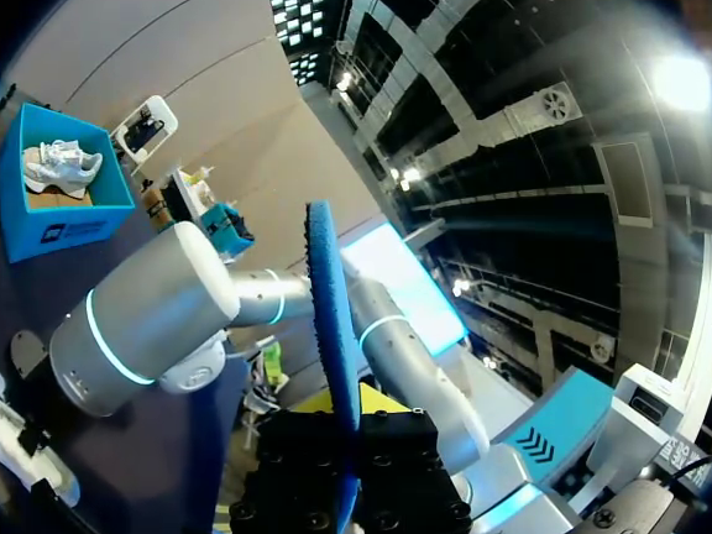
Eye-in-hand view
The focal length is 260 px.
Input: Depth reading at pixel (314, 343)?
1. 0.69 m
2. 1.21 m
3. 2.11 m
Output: 3
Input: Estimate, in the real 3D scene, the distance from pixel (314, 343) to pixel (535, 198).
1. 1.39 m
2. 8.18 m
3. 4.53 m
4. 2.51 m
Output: 3
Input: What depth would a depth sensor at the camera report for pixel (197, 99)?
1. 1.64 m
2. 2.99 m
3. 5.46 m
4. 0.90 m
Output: 1
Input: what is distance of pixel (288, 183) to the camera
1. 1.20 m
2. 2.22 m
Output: 2
